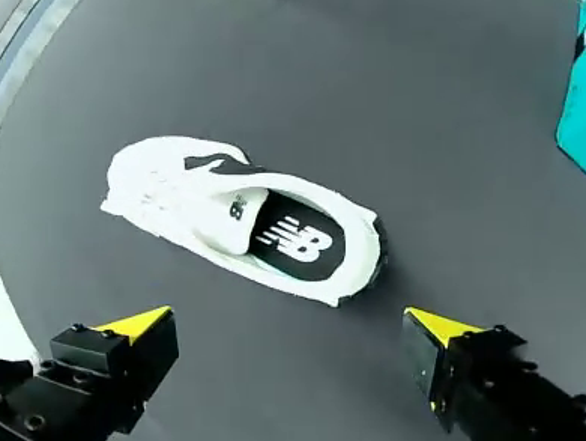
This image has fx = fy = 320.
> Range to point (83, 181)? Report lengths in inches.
14.8 in.
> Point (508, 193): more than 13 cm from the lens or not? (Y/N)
Y.
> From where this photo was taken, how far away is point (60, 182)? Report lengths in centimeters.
39.0 cm.
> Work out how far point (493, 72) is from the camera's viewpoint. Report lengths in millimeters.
271 mm.
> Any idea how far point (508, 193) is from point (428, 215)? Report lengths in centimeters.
9.1 cm.
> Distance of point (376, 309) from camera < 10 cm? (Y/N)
N.
